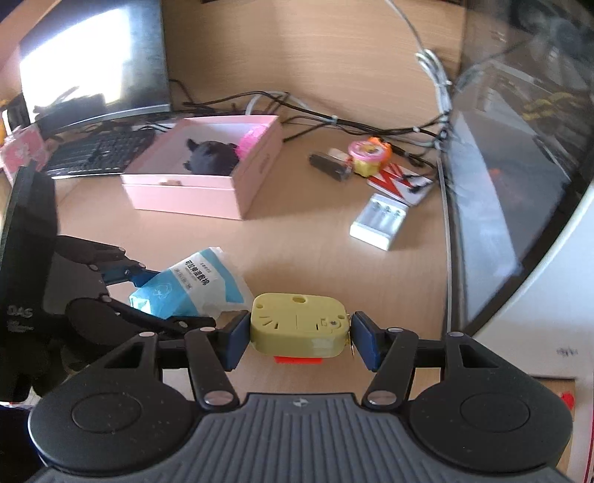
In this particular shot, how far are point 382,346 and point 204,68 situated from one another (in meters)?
0.66

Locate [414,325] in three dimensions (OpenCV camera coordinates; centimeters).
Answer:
(11.3, 7.5, 25.7)

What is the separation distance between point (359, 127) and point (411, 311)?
36.5 centimetres

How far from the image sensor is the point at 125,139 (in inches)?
19.56

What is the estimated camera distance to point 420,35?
1.087 feet

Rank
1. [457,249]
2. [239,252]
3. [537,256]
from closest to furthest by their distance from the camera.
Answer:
[537,256] → [457,249] → [239,252]

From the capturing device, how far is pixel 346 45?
0.39 m

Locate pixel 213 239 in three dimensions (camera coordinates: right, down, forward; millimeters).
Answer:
(-113, -14, 341)

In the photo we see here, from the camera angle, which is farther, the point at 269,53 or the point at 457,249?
the point at 269,53

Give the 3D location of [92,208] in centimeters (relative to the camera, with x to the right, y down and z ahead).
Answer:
(-39.5, -8.0, 41.0)

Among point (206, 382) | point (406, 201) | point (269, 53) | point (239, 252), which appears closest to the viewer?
point (206, 382)

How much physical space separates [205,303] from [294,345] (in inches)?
5.26

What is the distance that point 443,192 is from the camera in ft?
1.16

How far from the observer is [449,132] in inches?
14.94

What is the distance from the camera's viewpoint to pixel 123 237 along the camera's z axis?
354 millimetres

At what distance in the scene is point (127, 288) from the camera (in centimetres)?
29.5

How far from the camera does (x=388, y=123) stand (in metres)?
0.48

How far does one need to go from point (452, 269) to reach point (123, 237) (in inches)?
17.35

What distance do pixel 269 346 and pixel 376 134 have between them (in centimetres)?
47.5

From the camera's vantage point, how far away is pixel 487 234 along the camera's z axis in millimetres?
202

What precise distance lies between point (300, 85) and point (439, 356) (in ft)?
1.78

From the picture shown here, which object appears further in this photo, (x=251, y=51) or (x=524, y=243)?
(x=251, y=51)

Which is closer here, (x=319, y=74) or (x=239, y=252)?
(x=239, y=252)
